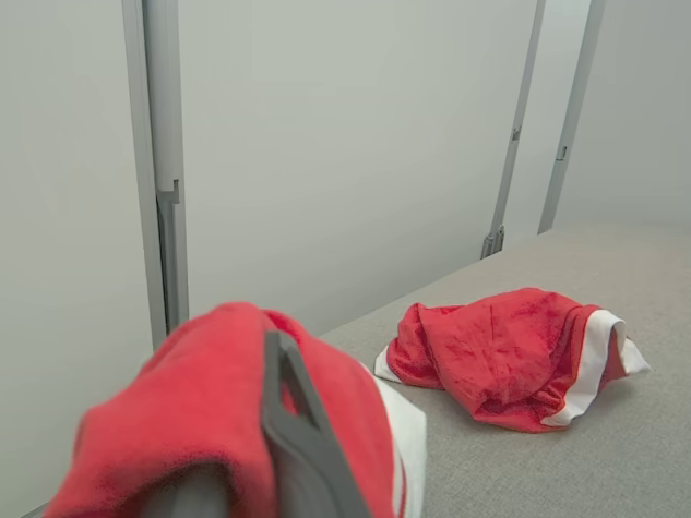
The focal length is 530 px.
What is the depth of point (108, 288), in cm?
71.4
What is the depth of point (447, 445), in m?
0.452
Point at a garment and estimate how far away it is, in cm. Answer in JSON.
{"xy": [525, 351], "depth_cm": 45.1}
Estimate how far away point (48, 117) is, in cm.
58.8
